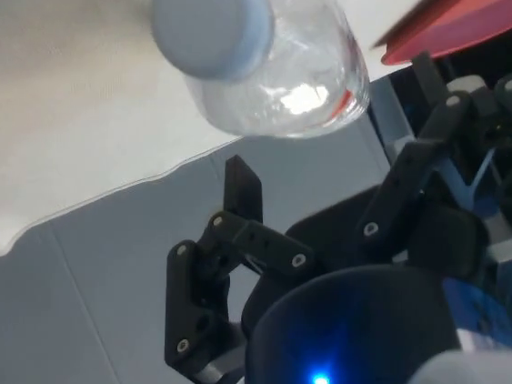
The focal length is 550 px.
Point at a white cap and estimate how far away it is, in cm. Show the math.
Pixel: (211, 13)
Opposite edges: (153, 23), (272, 23)
Span in the image = 272 - 153 = 119 px
Real span ≈ 3.4 cm
Depth = focal length · real span / span in the image = 550 · 3.4 / 119 = 15.7 cm
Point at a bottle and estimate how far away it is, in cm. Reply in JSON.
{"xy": [262, 44], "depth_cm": 16.3}
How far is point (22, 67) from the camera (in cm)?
21.5
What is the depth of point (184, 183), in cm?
130.1
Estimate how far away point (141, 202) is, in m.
1.286
